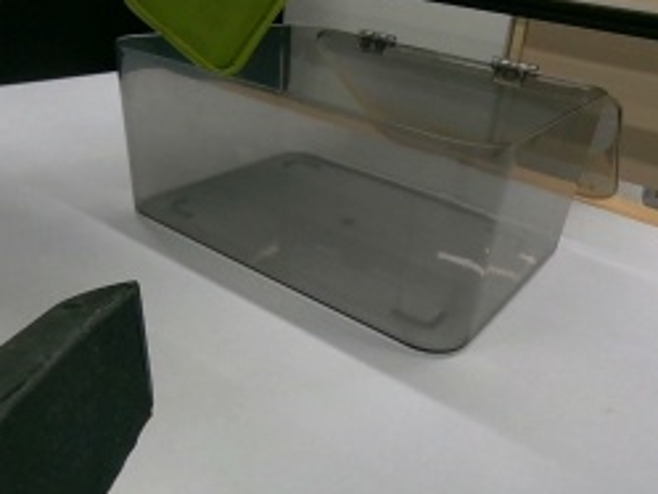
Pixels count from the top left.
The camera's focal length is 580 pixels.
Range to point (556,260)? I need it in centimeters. It's 34.0 cm away.
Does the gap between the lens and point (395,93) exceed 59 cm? no
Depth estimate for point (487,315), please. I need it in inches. Approximately 10.5 in.
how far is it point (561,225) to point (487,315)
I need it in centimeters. Somewhere around 9.9 cm.
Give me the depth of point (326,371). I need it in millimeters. Maybe 239 mm.
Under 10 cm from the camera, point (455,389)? no
